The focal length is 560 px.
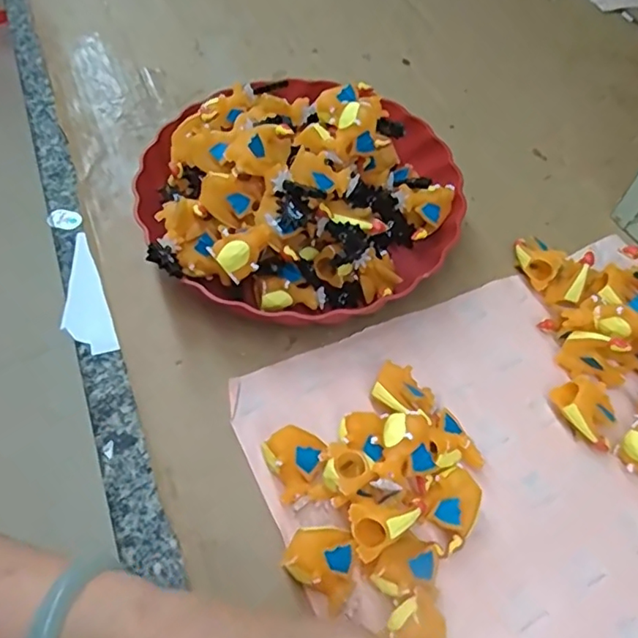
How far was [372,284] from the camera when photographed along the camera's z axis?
0.403m

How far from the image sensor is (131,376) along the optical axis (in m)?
0.393

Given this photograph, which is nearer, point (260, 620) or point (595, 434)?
point (260, 620)

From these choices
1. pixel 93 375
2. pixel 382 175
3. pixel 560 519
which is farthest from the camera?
pixel 382 175

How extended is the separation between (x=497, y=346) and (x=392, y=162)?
0.168 meters

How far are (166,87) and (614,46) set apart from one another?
497 millimetres

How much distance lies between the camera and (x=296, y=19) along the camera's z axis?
0.626m

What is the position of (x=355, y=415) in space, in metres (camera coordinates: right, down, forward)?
(0.022, 0.059, 0.344)

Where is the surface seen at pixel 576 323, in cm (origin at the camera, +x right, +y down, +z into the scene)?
(17.9, 0.3, 39.3)

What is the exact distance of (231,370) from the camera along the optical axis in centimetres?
38.7

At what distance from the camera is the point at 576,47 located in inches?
24.89

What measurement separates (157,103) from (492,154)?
1.060ft

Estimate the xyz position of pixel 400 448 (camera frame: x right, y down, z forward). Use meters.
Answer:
(0.046, 0.073, 0.317)

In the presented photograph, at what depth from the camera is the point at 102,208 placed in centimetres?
47.2

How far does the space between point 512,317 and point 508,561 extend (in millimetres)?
175

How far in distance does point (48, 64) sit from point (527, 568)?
62.2 centimetres

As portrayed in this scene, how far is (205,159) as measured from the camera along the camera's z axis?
1.298 ft

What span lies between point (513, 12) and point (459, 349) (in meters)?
0.482

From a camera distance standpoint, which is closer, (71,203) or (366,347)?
(366,347)

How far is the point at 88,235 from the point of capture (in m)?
0.460

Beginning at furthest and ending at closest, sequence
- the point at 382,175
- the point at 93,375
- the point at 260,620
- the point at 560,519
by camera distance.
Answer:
the point at 382,175 > the point at 93,375 > the point at 560,519 > the point at 260,620

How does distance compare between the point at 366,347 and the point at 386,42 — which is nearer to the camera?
the point at 366,347

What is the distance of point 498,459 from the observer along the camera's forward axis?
36.2cm
